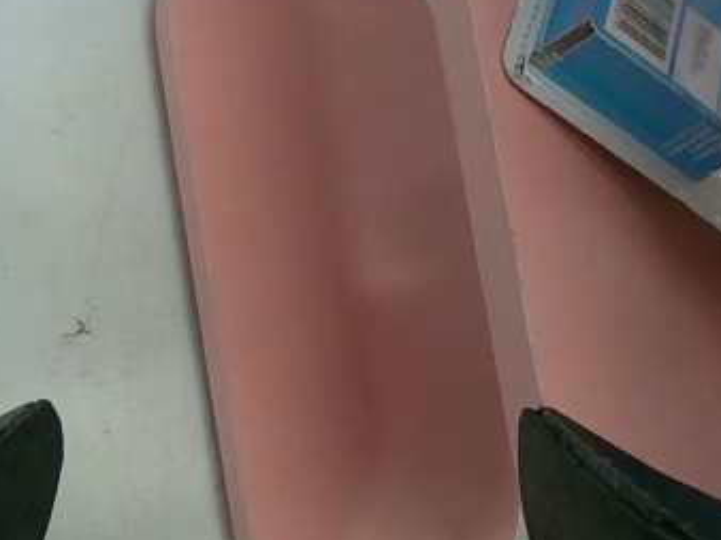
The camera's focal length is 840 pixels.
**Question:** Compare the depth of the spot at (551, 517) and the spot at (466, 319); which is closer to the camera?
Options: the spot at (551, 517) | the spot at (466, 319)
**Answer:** the spot at (551, 517)

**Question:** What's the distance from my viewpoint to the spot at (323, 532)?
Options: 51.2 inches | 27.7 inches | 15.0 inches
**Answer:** 15.0 inches

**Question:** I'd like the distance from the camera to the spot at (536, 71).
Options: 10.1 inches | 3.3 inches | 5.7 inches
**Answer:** 10.1 inches

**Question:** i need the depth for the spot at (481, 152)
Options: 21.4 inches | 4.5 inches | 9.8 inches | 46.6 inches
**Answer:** 9.8 inches

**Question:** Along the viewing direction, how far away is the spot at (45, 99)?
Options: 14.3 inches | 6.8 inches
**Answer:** 14.3 inches

